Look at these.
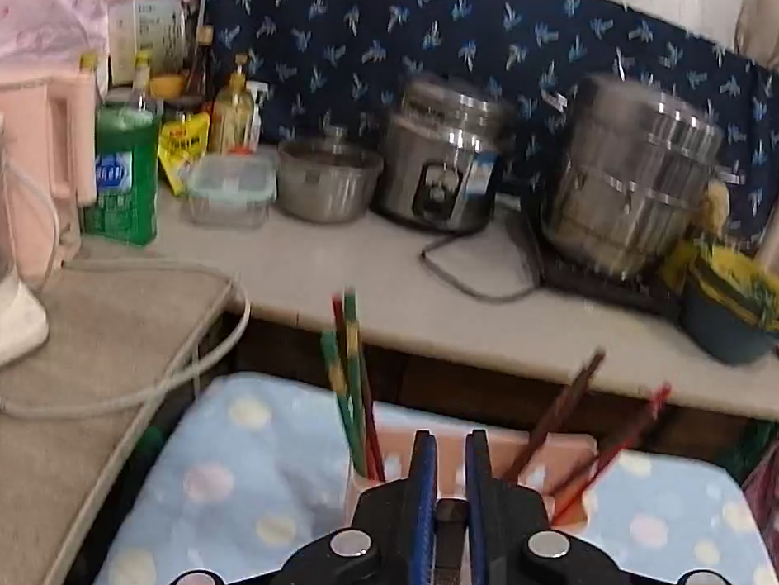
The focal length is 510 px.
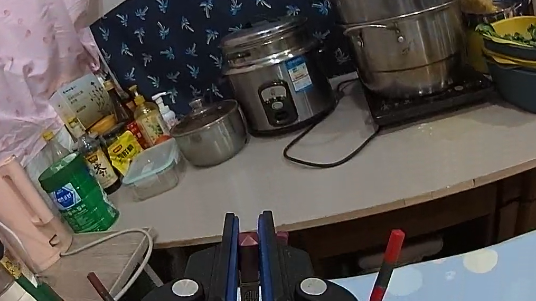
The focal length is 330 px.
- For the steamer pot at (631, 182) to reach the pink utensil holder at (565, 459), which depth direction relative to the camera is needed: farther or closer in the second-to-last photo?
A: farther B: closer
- B
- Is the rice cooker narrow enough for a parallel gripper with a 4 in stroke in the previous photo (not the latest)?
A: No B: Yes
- A
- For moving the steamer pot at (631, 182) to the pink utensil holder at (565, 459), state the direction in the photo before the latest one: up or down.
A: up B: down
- B
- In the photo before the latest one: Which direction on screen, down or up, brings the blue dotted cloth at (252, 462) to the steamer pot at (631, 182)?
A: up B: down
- A
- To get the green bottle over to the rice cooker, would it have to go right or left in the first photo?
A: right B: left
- A
